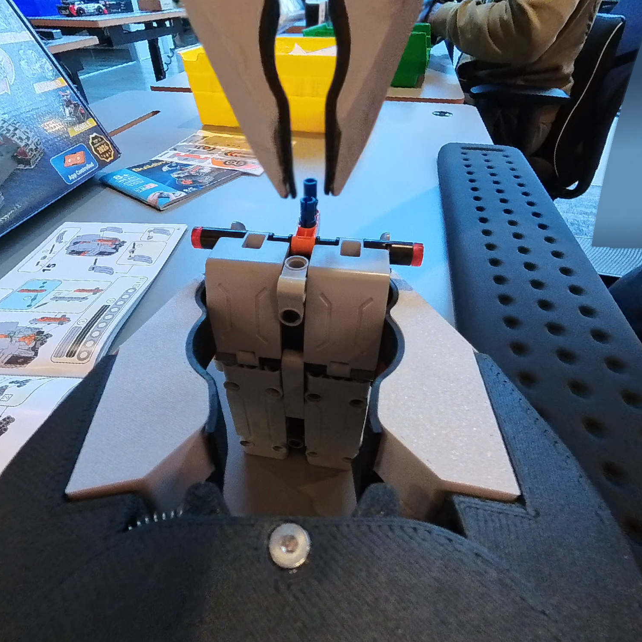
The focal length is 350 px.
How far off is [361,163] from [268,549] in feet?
1.535

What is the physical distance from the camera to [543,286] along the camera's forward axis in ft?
0.808

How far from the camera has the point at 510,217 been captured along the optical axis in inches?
12.29

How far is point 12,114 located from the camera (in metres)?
0.288

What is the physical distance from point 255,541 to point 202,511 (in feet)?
0.039

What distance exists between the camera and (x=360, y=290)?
102 mm

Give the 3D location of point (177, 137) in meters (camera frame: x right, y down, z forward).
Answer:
(-0.225, -0.288, 0.515)

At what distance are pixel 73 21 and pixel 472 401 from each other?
2.745 metres

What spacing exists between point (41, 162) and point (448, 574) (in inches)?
16.82

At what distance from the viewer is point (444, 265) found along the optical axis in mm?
295

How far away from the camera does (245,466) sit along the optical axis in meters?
0.172

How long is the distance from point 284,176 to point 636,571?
0.361 ft

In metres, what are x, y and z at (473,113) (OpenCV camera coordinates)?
(0.274, -0.378, 0.625)

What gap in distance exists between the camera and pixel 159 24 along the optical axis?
94.62 inches

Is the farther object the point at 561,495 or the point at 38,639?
the point at 561,495

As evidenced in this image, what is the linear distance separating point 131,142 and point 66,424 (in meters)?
0.571

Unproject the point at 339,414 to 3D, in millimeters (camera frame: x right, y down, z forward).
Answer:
(7, 36, 136)

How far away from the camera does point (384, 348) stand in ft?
0.354

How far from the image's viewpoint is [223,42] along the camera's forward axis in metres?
0.080
